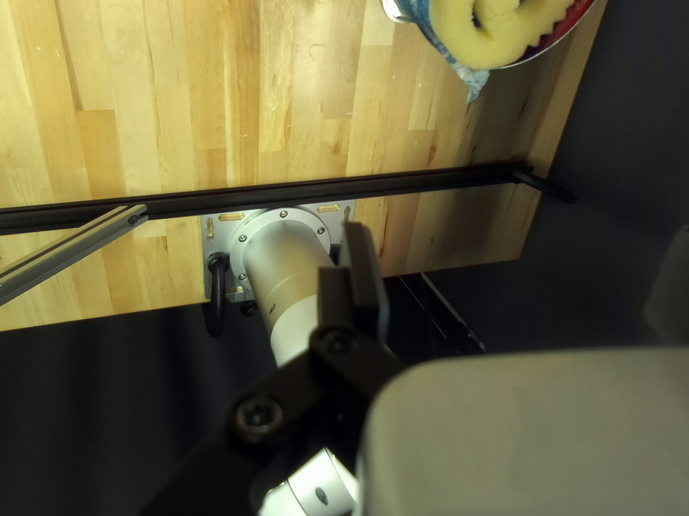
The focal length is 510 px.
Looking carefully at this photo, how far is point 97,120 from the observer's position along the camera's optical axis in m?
0.47

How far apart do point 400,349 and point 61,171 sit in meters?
0.62

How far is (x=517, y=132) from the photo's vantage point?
657mm

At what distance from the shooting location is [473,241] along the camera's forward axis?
73.8 centimetres

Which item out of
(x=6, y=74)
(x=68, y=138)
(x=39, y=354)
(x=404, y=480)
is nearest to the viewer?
(x=404, y=480)

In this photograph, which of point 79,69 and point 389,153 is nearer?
point 79,69

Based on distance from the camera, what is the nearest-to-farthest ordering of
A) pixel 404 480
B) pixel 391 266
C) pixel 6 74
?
pixel 404 480
pixel 6 74
pixel 391 266

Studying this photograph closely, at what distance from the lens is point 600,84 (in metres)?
0.64

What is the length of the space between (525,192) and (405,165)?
19.9cm

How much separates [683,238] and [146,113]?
1.509ft

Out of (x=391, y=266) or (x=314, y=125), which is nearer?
(x=314, y=125)

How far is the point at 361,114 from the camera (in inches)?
22.24

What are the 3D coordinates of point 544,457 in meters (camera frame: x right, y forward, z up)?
(0.025, 0.067, -0.025)

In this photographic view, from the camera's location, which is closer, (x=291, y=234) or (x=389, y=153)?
(x=291, y=234)

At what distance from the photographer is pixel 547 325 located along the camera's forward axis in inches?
29.71

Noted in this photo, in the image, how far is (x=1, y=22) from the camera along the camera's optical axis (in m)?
0.40

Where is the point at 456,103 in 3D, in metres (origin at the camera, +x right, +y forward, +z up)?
(0.128, 0.601, 0.179)

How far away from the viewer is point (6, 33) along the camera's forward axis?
1.314 ft

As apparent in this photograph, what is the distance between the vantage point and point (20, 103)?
432 mm

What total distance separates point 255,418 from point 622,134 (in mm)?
653

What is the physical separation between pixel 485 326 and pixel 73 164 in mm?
667

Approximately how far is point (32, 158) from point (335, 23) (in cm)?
32.2

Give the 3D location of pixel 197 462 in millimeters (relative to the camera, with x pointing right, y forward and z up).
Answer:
(-25, 85, -35)
